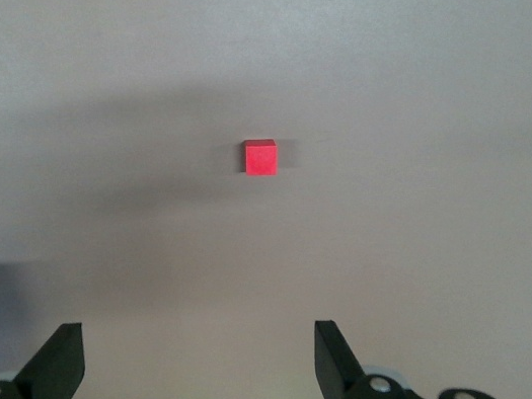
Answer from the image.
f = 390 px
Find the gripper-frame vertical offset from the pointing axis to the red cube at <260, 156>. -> Up 5.8 cm.
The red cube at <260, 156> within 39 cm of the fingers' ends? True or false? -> True.
